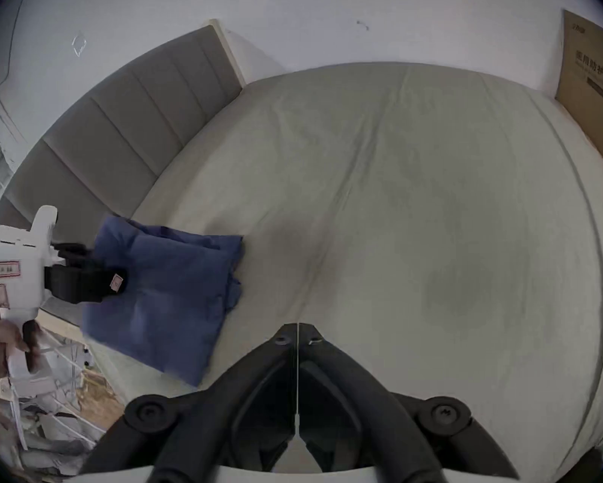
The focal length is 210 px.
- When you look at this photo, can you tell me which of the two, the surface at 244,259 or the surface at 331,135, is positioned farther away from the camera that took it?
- the surface at 331,135
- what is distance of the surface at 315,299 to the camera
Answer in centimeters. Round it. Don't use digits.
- twenty-three centimetres
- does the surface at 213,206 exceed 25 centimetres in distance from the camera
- yes
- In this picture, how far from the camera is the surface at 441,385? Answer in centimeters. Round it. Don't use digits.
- fifteen centimetres
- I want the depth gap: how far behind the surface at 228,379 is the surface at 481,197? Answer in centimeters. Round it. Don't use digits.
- seventeen centimetres
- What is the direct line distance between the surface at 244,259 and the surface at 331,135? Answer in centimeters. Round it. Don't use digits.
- twenty-eight centimetres
